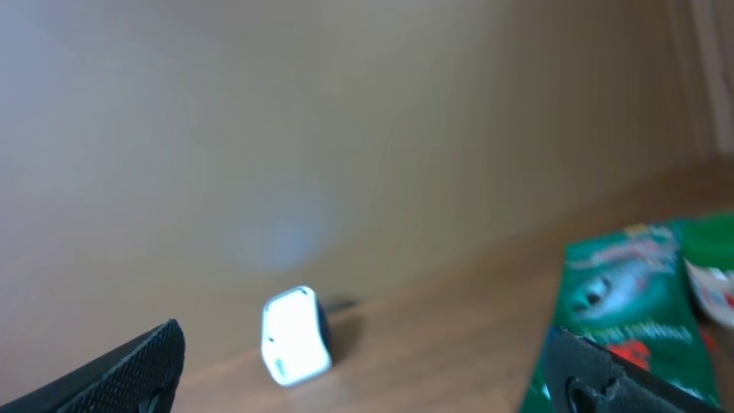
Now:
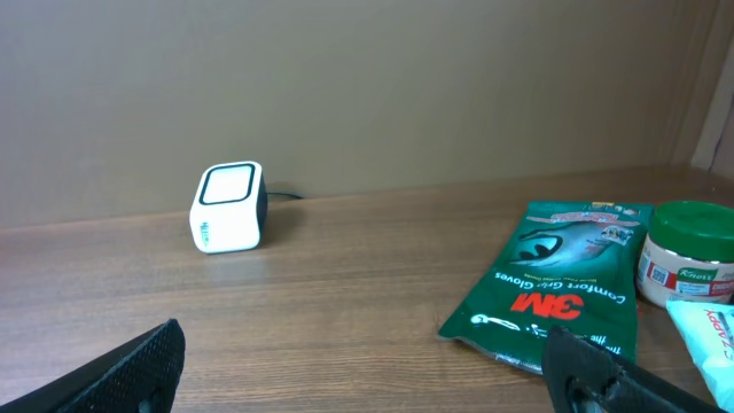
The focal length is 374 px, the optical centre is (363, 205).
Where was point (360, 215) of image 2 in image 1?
[413, 306]
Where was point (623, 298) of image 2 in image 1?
[687, 333]
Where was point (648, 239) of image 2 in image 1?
[687, 262]
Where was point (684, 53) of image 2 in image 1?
[657, 65]
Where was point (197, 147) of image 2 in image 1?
[254, 287]
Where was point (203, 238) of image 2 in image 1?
[280, 372]
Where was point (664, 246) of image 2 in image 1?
[706, 265]
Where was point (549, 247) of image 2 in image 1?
[600, 294]
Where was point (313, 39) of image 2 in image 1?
[324, 169]
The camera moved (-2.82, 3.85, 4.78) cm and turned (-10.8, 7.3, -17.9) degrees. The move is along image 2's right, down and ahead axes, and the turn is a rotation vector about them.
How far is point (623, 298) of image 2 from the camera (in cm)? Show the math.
Match in image 1: (687, 333)
Lens distortion: small
Corrected for the turn = (687, 333) rotated by (10.8, -7.3, 17.9) degrees = (560, 324)
Parallax in x = 560 - 623 = -63 px
Pixels from centre = 560 - 363 = 197 px
Depth = (focal length * move right - pixels from centre * move ahead) / parallax = (374 * (-2.82) - 197 * 4.78) / (-63) = (-1054.68 - 941.66) / (-63) = -1996.34 / (-63) = 31.7 cm
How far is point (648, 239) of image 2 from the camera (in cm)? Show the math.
Match in image 1: (687, 262)
Lens distortion: small
Corrected for the turn = (687, 262) rotated by (10.8, -7.3, 17.9) degrees = (586, 269)
Parallax in x = 586 - 648 = -62 px
Pixels from centre = 586 - 363 = 223 px
Depth = (focal length * move right - pixels from centre * move ahead) / parallax = (374 * (-2.82) - 223 * 4.78) / (-62) = (-1054.68 - 1065.94) / (-62) = -2120.62 / (-62) = 34.2 cm
